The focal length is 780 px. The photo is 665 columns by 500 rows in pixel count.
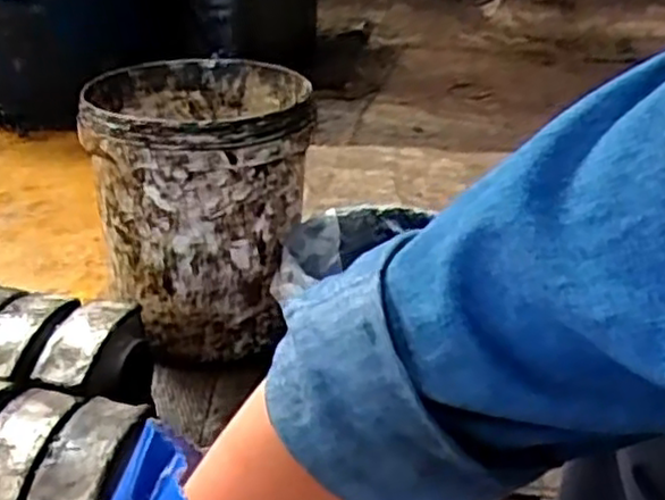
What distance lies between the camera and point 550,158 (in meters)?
0.278

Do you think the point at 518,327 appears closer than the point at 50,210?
Yes

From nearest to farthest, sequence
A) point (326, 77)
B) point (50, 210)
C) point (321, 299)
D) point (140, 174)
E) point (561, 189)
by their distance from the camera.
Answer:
point (561, 189) → point (321, 299) → point (140, 174) → point (50, 210) → point (326, 77)

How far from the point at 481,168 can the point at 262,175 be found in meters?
0.714

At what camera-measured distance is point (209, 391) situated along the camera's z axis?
3.237ft

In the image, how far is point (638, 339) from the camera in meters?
0.252

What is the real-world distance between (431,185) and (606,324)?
1251 mm

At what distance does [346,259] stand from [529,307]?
0.795m

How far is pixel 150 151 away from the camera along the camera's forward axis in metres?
0.876

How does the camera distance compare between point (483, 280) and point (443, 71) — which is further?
point (443, 71)

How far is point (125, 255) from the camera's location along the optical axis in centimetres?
97.0

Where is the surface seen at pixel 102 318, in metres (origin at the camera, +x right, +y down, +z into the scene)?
(-0.250, 0.075, 0.830)

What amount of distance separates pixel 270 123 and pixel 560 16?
1419mm

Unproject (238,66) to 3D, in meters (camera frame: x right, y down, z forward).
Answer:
(-0.130, -0.251, 1.082)

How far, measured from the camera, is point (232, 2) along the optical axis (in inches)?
68.20

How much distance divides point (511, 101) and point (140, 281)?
1.078 metres

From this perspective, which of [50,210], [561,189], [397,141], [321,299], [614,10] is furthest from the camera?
[614,10]

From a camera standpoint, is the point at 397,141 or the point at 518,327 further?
the point at 397,141

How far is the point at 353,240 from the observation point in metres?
1.076

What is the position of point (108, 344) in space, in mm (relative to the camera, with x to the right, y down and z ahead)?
(-239, 101, 813)

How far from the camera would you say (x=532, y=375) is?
288mm

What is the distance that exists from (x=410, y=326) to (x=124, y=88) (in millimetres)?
842

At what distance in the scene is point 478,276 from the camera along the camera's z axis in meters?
0.284
